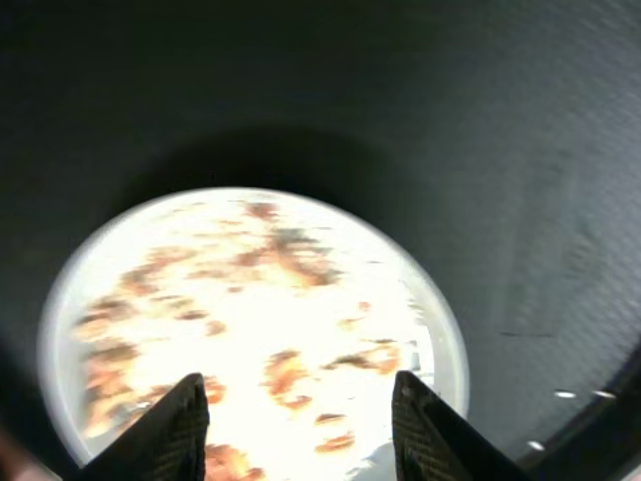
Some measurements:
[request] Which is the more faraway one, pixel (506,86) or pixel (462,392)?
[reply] Pixel (462,392).
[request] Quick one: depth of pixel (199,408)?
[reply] 8.8 centimeters.
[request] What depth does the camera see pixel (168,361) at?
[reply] 19.6 centimeters.
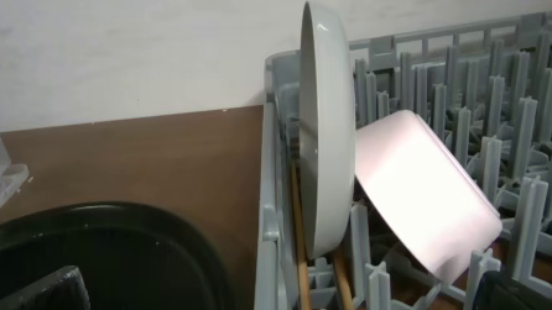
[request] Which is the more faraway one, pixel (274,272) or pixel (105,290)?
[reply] Pixel (105,290).
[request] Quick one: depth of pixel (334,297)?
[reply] 28.6 centimeters.
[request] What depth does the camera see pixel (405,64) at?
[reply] 50.9 centimeters.
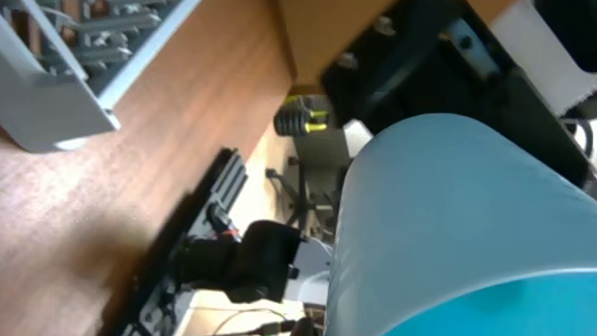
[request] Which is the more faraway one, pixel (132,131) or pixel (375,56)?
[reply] Pixel (132,131).
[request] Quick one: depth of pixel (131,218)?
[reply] 48.9 centimeters.
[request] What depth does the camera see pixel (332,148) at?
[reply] 290.9 centimeters.
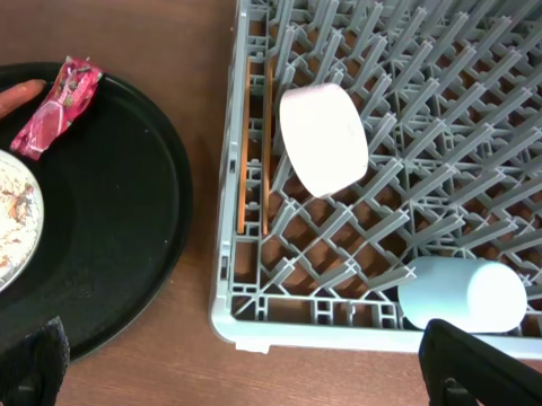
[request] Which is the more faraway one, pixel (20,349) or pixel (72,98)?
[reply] Pixel (72,98).
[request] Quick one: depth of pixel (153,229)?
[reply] 39.4 centimeters.
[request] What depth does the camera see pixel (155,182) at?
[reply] 41.4 centimeters.
